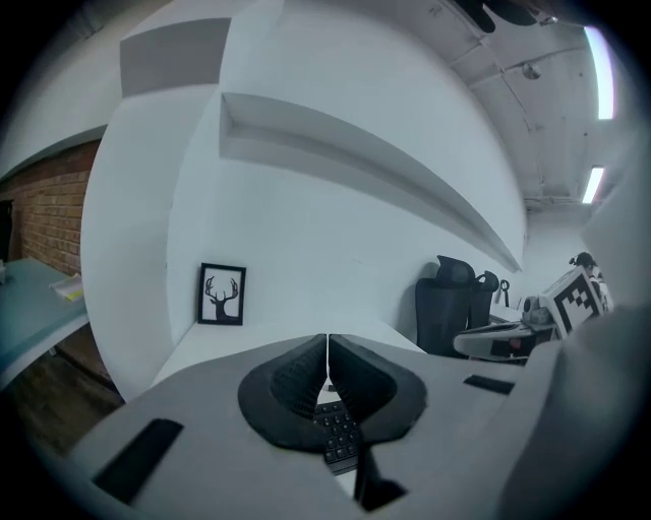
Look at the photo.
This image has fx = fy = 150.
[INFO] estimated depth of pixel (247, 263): 498 mm
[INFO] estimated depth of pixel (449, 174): 565 mm
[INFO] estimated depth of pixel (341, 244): 609 mm
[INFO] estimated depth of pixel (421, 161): 497 mm
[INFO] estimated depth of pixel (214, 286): 437 mm
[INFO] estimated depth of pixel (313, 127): 429 mm
